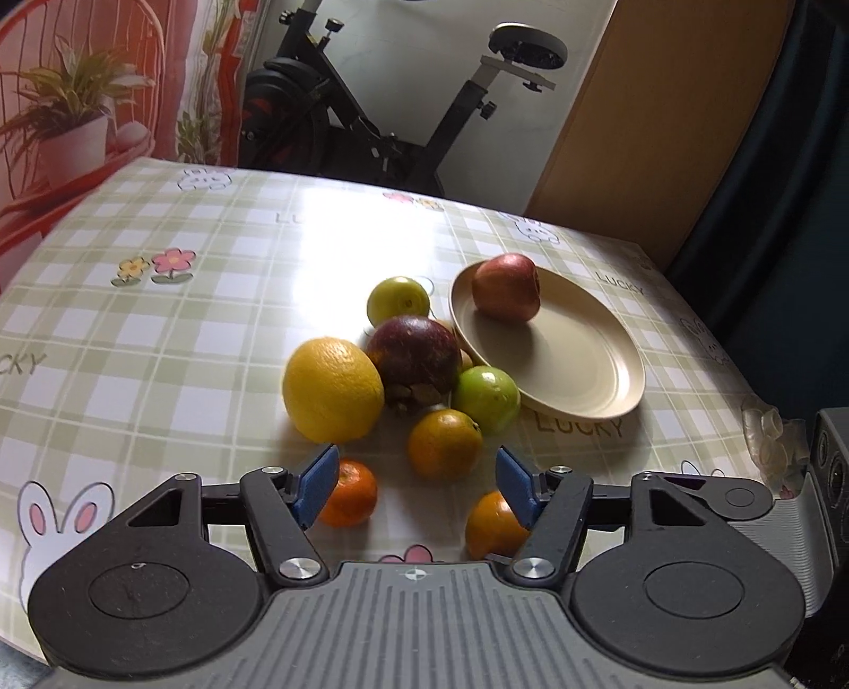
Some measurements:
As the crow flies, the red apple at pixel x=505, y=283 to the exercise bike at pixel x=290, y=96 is 1.088 m.
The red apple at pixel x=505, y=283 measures 0.059 m across.
